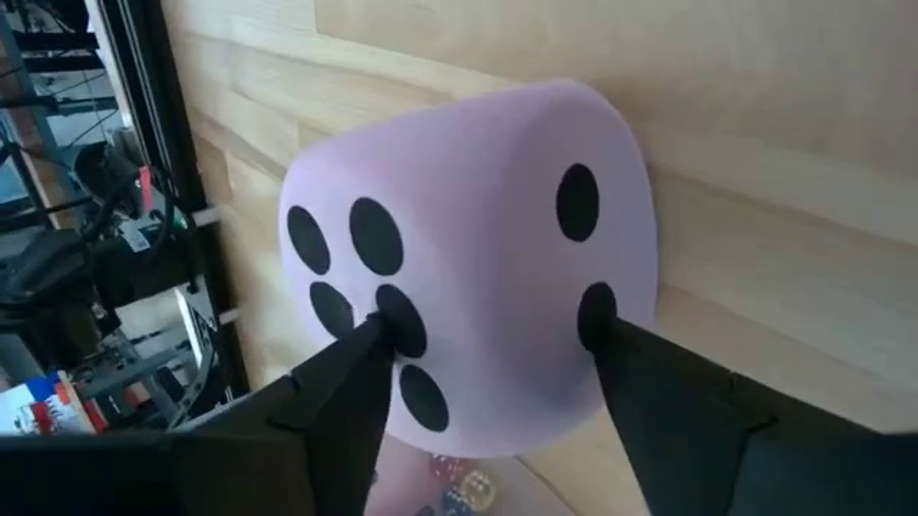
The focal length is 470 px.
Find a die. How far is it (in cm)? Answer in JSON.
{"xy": [474, 245], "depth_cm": 8.4}
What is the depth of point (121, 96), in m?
0.386
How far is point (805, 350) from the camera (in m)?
0.120
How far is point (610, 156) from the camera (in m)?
0.112
